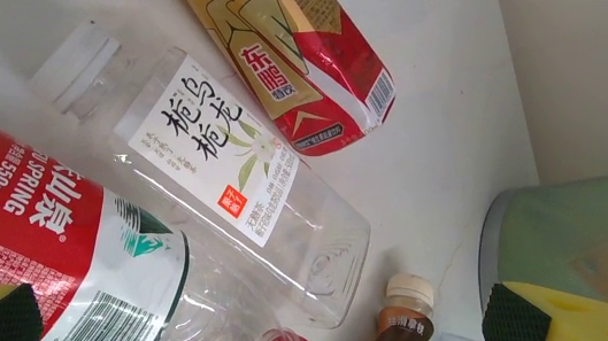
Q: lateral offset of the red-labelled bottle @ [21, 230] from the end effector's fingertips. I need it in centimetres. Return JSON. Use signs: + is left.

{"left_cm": 7.4}

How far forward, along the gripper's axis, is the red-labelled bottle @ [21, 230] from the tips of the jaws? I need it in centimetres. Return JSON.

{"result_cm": 4.5}

